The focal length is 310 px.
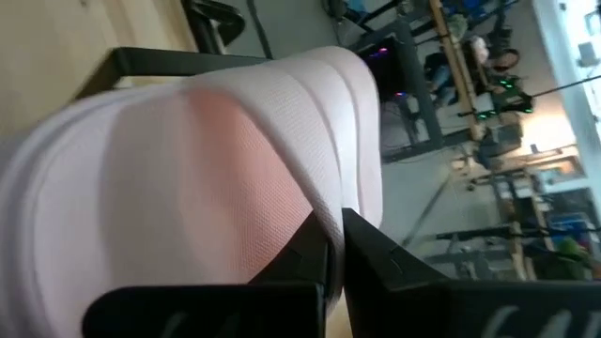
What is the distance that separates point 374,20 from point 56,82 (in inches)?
127.97

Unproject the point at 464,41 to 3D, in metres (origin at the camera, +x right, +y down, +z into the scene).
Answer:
(1.384, -1.115, 2.631)

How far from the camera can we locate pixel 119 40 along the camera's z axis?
0.976 feet

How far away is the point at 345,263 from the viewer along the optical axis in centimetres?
8.4

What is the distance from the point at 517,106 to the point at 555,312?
10.218 ft

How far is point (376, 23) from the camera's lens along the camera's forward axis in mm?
3028

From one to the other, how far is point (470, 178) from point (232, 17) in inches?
185.29

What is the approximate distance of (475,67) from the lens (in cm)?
257.5

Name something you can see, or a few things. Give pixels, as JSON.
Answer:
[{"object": "pink strap", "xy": [235, 149]}]

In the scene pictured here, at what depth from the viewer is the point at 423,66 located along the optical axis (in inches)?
108.67

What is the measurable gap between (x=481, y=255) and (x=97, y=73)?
3.517 metres

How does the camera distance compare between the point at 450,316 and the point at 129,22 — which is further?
the point at 129,22

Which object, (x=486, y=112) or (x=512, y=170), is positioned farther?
(x=512, y=170)

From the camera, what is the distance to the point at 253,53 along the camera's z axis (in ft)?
6.077

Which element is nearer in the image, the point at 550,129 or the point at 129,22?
the point at 129,22

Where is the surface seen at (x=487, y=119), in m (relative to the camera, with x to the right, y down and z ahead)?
(1.596, -0.435, 2.646)

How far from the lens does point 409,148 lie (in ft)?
9.844

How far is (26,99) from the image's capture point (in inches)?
8.98
